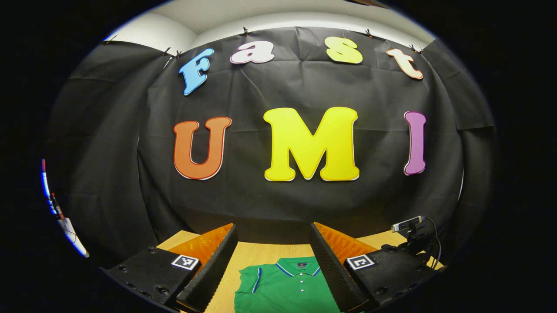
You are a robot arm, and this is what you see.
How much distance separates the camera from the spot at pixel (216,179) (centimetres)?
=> 50.5
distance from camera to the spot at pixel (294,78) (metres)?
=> 0.451
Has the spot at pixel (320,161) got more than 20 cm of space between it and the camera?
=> yes
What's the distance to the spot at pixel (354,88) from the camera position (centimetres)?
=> 43.1
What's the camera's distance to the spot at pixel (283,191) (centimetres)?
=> 48.5
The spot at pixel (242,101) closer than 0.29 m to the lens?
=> no
